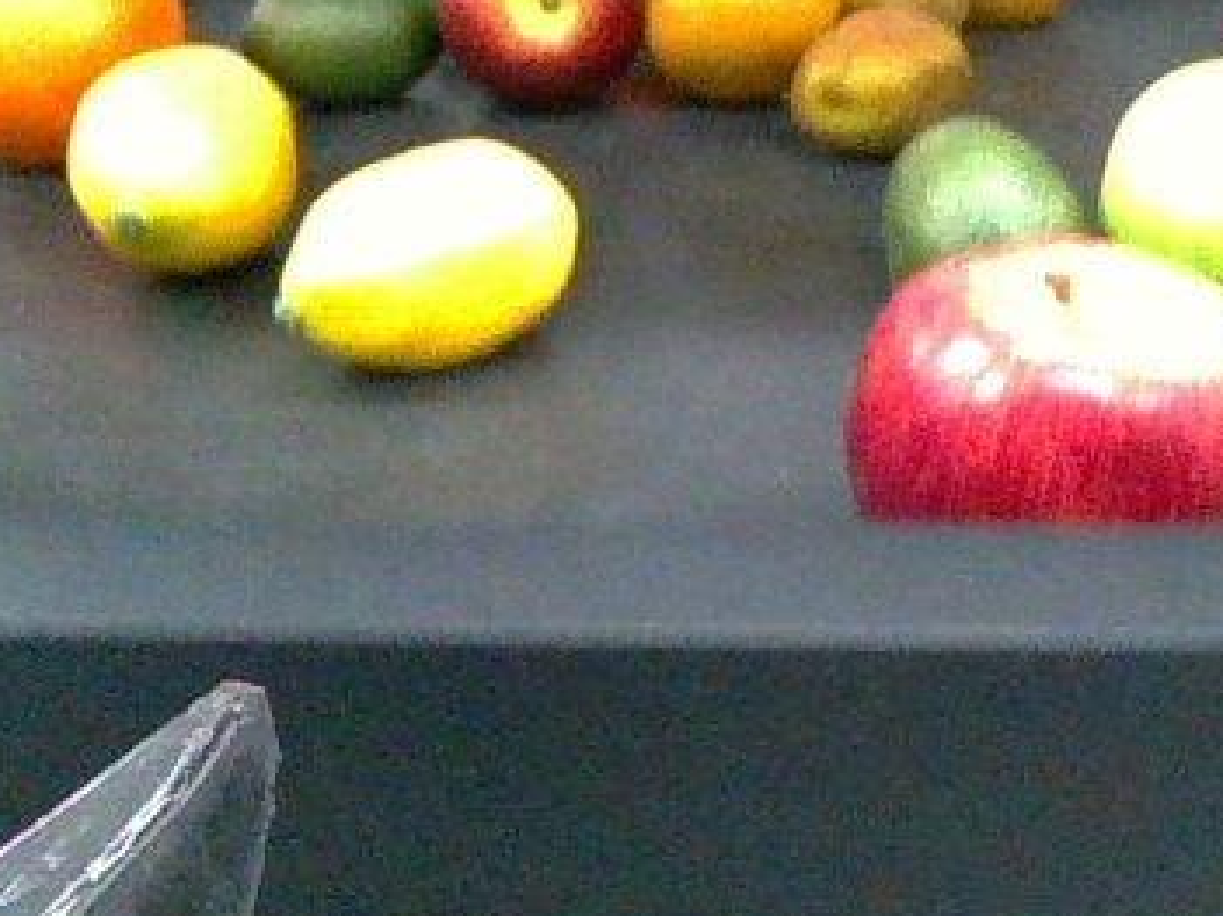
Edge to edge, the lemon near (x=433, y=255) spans 2.4 inches.
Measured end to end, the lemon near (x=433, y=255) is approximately 3.4 inches.
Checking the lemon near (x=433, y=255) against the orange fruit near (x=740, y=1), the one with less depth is the lemon.
